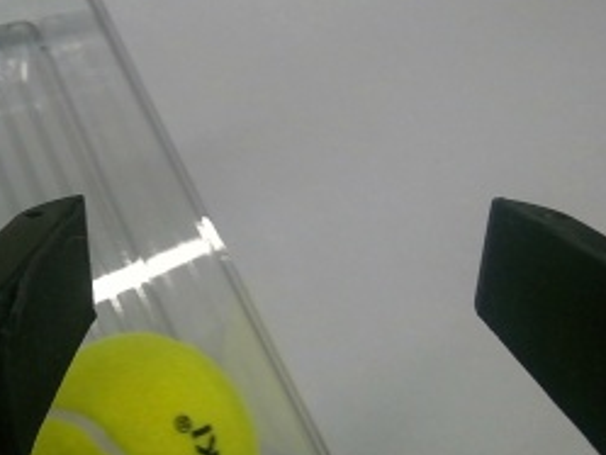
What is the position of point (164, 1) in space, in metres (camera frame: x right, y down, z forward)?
(-0.069, -0.113, 0.254)

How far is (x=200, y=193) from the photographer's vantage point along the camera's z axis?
0.730 feet

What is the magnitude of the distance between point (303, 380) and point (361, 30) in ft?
0.627

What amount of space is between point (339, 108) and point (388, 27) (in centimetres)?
6.9

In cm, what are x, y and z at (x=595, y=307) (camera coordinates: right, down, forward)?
(4.1, 1.1, 8.2)

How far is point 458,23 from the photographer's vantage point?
1.069ft

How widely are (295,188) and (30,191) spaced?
113 mm

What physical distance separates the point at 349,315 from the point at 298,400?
0.042m

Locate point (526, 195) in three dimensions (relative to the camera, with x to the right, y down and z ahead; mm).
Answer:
(114, -17, 291)

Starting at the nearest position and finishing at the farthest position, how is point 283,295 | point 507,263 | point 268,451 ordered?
point 507,263 < point 268,451 < point 283,295

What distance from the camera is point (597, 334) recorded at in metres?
0.081

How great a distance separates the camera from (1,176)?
19.4 cm

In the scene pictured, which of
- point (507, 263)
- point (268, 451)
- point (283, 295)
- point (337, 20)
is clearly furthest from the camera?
point (337, 20)

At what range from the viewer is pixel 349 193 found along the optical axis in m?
0.250

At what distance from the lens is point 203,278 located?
0.209 m

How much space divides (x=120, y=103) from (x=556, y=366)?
0.647 ft

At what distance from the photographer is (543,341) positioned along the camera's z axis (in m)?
0.090

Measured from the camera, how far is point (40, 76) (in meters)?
0.215

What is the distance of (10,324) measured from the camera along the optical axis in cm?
6.4

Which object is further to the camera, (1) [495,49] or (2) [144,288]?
(1) [495,49]

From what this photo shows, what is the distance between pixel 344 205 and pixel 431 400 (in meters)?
0.090

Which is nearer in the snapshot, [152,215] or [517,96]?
[152,215]

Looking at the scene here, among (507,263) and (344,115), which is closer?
(507,263)
